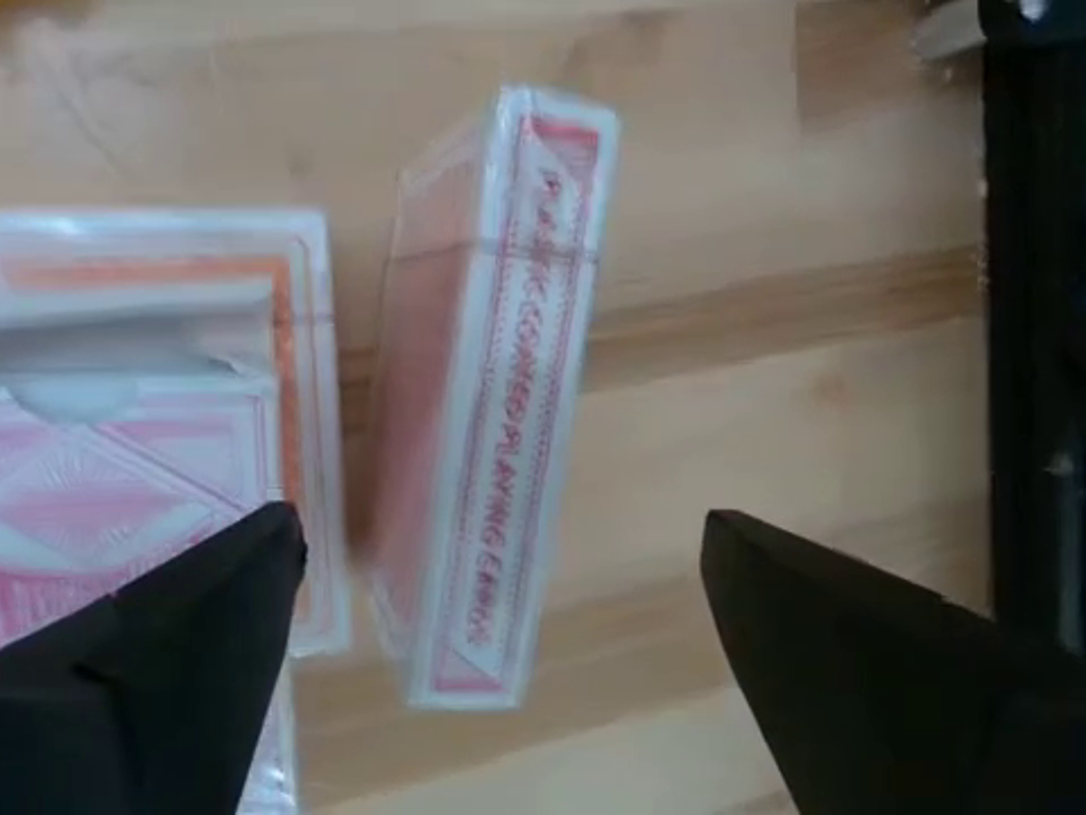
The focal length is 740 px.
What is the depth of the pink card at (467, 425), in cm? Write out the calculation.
Actual span ~ 9.0 cm
Edge pixels: (424, 704), (520, 89)
Span in the image = sqrt((520 - 424)**2 + (704 - 89)**2) = 622 px
Distance = focal length * actual span / span in the image = 740 * 9.0 / 622 = 10.7 cm
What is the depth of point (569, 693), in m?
0.193
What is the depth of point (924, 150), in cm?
19.4
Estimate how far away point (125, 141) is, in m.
0.150
